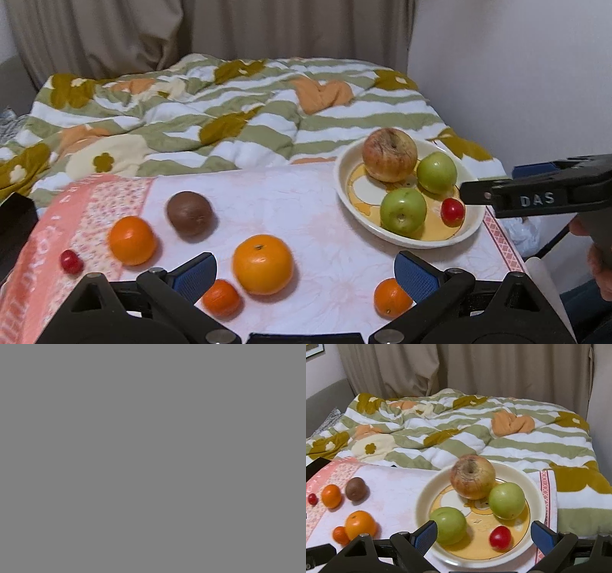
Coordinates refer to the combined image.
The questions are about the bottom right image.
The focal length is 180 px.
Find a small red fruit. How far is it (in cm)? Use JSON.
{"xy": [500, 538], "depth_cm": 22.6}
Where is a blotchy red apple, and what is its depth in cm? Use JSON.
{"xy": [472, 479], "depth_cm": 26.3}
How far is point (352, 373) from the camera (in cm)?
114.1
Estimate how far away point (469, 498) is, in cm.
27.5
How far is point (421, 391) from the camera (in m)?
1.30
